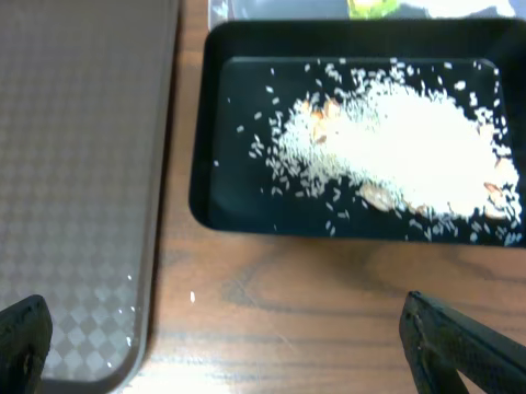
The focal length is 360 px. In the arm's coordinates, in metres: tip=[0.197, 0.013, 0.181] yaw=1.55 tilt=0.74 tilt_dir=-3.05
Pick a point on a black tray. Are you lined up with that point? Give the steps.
Black tray: at (498, 44)
Going straight down, the gripper lands at: (243, 313)
Gap right in the image: about 0.220 m
Gap up in the image: about 0.219 m
Image right, in the arm's axes = (cos(yaw), sin(yaw)) = (cos(1.55), sin(1.55)) = (0.021, 1.000)
Image up, in the arm's axes = (-sin(yaw), cos(yaw)) = (-1.000, 0.021)
Move = gap right * image right + gap up * image up = 0.220 * (0.021, 1.000) + 0.219 * (-1.000, 0.021) = (-0.214, 0.225) m
Goal = tip + move = (0.197, 0.013) + (-0.214, 0.225) = (-0.017, 0.238) m
Length of the move = sqrt((-0.214)^2 + 0.225^2) = 0.311 m
Lined up (within 0.02 m)? 0.311 >= 0.02, so no
